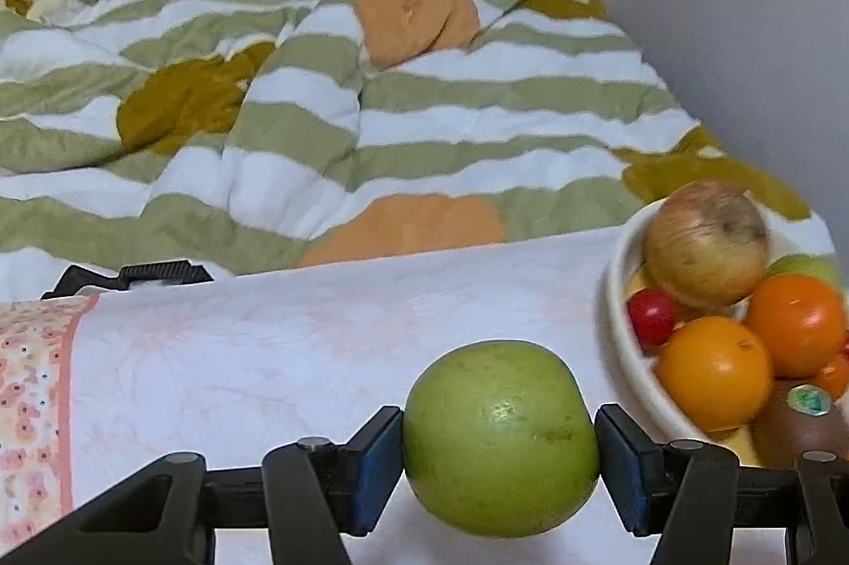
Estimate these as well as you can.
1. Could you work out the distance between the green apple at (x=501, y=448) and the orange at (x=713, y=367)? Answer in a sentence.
In the real scene, the green apple at (x=501, y=448) and the orange at (x=713, y=367) are separated by 16.8 centimeters, point to point.
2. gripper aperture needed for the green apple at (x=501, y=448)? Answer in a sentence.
Edge to edge, the green apple at (x=501, y=448) spans 4.7 centimeters.
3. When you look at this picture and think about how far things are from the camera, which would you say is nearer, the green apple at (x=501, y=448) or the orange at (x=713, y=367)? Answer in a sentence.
From the camera's viewpoint, the closer of the green apple at (x=501, y=448) and the orange at (x=713, y=367) is the green apple.
